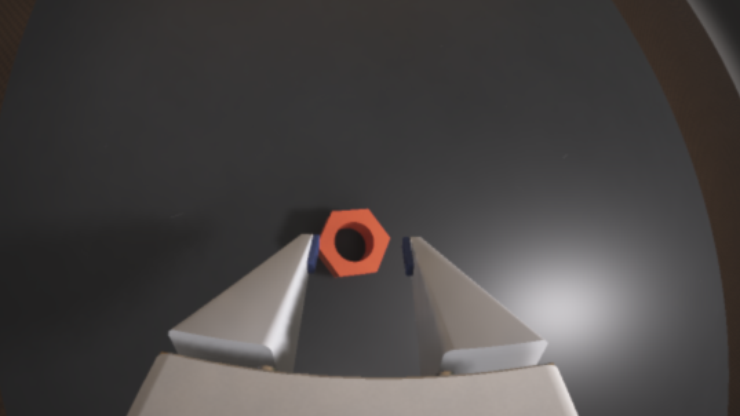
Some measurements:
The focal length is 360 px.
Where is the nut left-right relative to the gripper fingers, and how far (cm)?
right 0.3 cm

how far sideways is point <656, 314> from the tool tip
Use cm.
right 26.5 cm

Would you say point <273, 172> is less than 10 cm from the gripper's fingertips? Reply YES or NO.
YES

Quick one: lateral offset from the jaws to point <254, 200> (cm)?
left 5.8 cm

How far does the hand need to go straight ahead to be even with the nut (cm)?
5.0 cm

